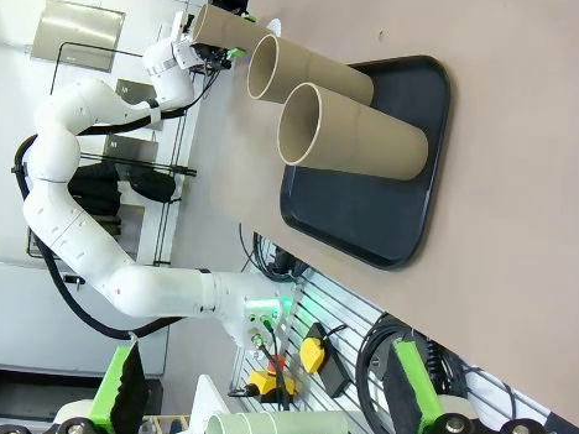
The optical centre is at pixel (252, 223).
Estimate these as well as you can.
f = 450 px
**Estimate the offset from the camera to the tan tumbler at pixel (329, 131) in centimeters, expressed along x right, y down, z forward.**
[7.3, -9.0, 41.3]

